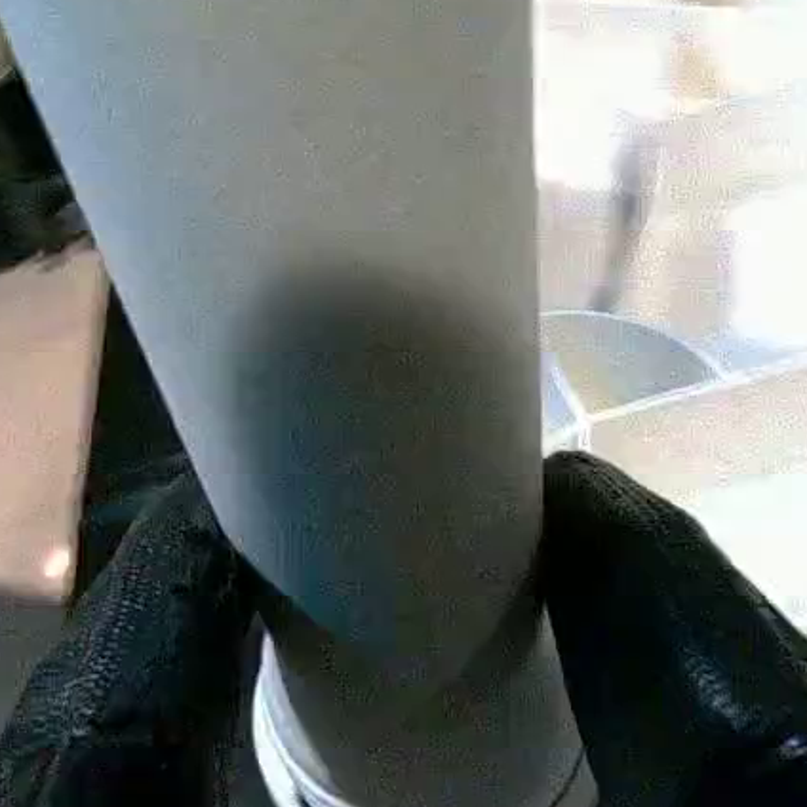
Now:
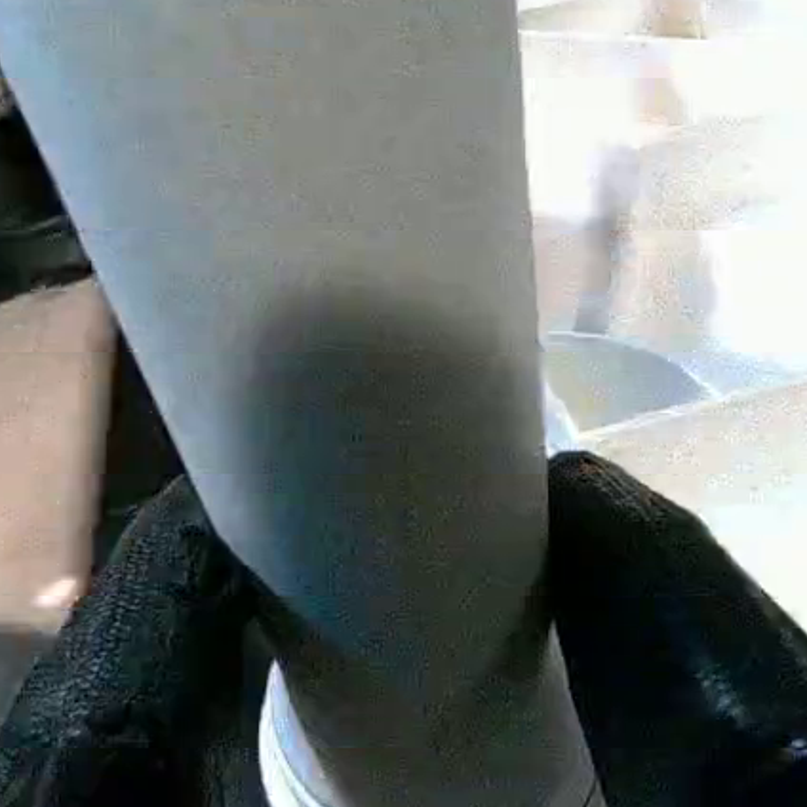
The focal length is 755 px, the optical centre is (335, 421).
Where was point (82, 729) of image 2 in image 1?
on the gripper
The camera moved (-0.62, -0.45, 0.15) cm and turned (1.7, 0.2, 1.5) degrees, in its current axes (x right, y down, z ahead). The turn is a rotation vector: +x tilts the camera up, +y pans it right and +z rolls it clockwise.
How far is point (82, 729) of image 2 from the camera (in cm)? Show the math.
In image 1: it moves with the camera, so can't triangulate
Estimated depth ≈ 6.4 cm
